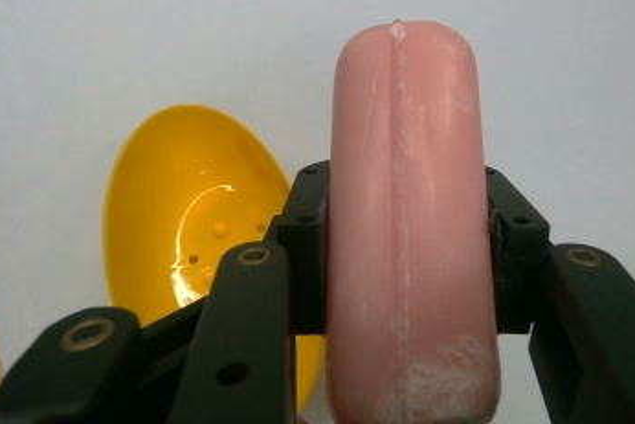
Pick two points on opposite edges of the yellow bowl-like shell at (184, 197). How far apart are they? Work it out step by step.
True span ≈ 7.3 cm
Edge pixels: (107, 275), (250, 133)
Apparent span = √((250 − 107)² + (275 − 133)²) = 202 px
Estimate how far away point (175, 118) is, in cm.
16.3
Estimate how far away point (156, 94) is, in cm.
22.5
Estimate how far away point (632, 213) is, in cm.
22.0
